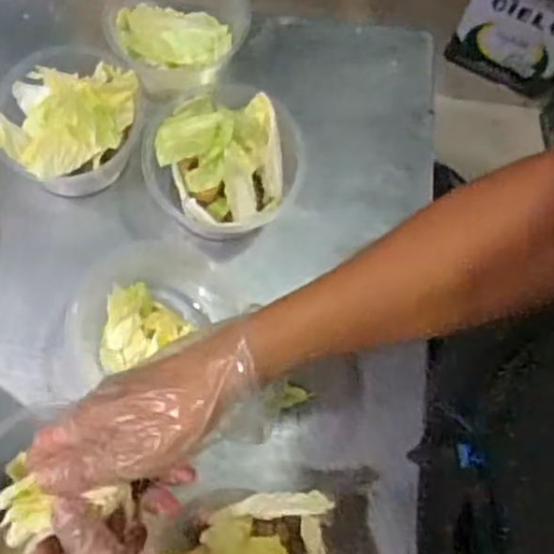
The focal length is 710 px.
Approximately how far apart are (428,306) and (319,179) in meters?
0.286

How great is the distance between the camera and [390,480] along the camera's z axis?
652 millimetres

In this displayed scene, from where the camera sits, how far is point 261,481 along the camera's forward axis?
0.645 metres

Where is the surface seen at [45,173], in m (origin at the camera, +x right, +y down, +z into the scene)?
(-0.206, -0.092, 0.599)

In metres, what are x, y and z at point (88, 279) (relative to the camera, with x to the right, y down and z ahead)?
(-0.185, 0.002, 0.677)

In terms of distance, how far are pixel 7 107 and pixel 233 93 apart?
0.225 m

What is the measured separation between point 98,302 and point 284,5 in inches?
53.08

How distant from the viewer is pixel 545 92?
64.02 inches

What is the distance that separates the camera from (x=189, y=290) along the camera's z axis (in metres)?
0.690

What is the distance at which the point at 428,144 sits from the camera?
0.731m

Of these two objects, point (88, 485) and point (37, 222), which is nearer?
point (88, 485)

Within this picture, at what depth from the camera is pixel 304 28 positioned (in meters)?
0.775

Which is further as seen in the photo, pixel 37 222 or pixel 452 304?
pixel 37 222

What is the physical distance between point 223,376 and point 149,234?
11.39 inches

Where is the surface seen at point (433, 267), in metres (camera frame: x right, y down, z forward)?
(0.091, -0.010, 0.454)

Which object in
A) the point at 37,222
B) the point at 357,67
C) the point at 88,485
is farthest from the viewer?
the point at 357,67

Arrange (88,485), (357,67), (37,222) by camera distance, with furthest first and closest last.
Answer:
1. (357,67)
2. (37,222)
3. (88,485)

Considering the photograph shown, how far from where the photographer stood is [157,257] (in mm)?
687

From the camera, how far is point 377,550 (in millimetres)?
641

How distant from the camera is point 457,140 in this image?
1.636 metres

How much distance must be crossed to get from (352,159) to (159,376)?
36.6cm

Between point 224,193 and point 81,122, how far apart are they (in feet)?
0.481
